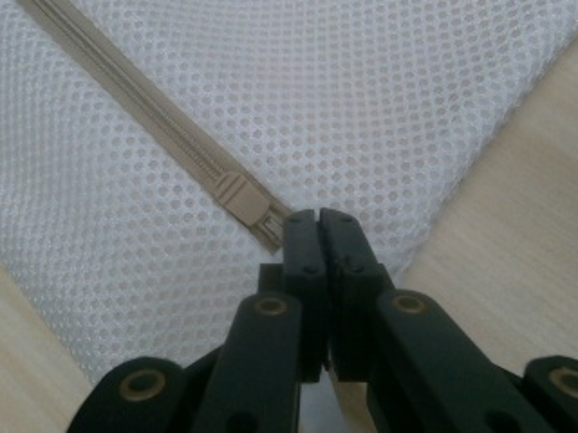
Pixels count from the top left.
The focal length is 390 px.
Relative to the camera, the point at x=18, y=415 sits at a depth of 119mm.
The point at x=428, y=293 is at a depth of 107mm.
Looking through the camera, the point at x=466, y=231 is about 116mm away.
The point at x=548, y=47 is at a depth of 103mm.
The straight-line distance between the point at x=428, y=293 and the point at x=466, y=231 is 23mm.
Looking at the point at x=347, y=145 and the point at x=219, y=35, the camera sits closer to the point at x=347, y=145.
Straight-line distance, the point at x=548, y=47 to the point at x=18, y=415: 185mm.
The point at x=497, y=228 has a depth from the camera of 116mm.
